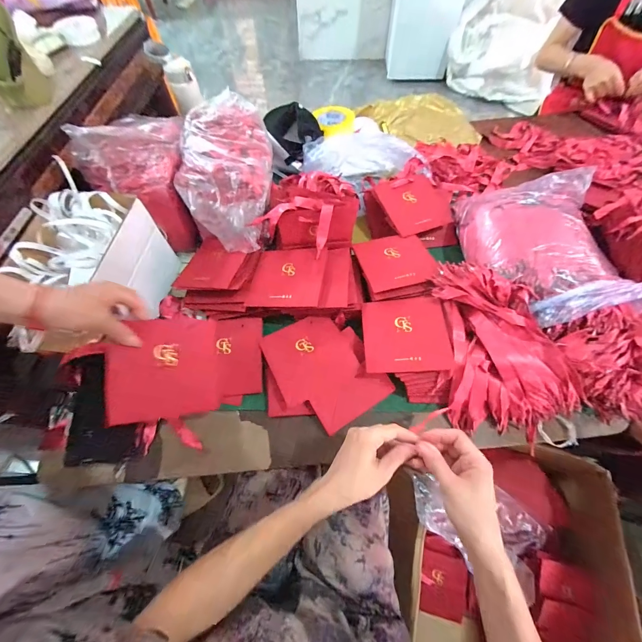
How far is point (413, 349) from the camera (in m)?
0.487
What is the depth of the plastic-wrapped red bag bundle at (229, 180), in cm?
59.2
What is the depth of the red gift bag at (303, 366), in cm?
52.1
